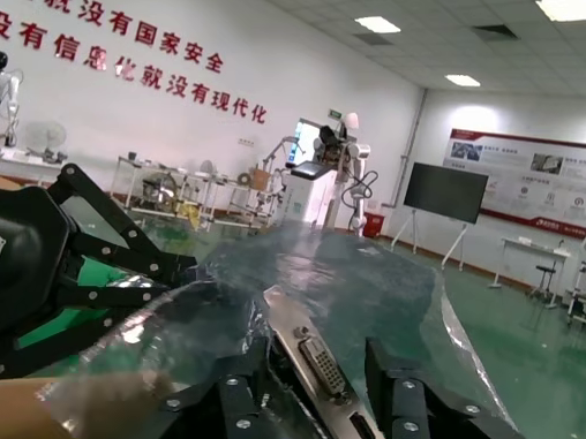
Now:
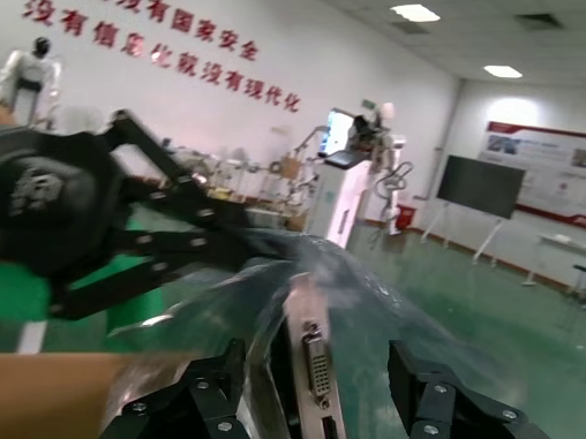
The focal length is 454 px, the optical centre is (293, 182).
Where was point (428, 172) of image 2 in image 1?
[395, 179]
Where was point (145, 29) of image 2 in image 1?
[108, 42]
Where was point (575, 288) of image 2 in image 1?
[538, 288]
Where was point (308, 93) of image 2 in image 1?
[274, 105]
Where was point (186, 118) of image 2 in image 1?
[152, 131]
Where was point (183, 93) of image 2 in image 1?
[149, 106]
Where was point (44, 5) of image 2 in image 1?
[1, 18]
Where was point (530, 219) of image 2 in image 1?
[493, 223]
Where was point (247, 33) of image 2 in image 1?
[212, 46]
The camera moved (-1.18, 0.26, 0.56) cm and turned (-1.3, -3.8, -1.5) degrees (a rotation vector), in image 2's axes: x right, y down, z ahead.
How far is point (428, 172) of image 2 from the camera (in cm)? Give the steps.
Match in image 1: (395, 179)
Lens distortion: small
With the camera's turn undone = (395, 179) rotated by (1.3, 3.8, 1.5) degrees = (427, 172)
Shift in x = 427 − 428 = -1 px, too small to triangulate
Depth ≈ 768.9 cm
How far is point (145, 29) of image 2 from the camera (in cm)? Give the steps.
Match in image 1: (108, 42)
Lens distortion: small
With the camera's turn undone = (108, 42) rotated by (1.3, 3.8, 1.5) degrees = (145, 30)
Shift in y = 30 − 29 = 1 px, too small to triangulate
Depth ≈ 530.6 cm
